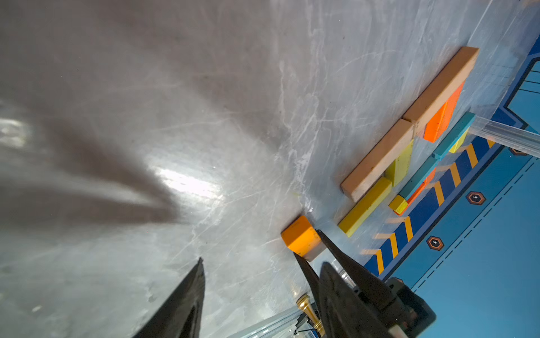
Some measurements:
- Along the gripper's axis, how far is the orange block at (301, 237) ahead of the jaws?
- 2.6 in
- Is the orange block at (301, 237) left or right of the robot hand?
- right
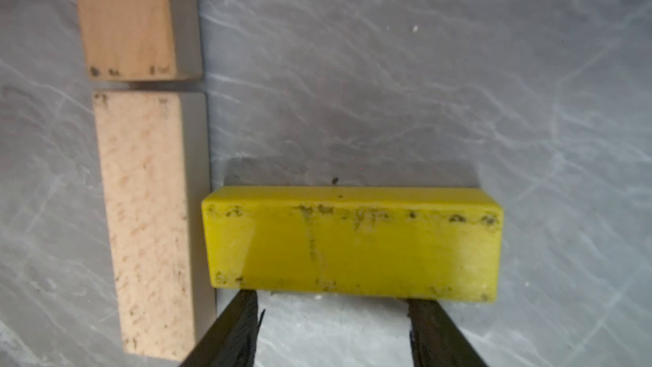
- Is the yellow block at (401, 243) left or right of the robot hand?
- right
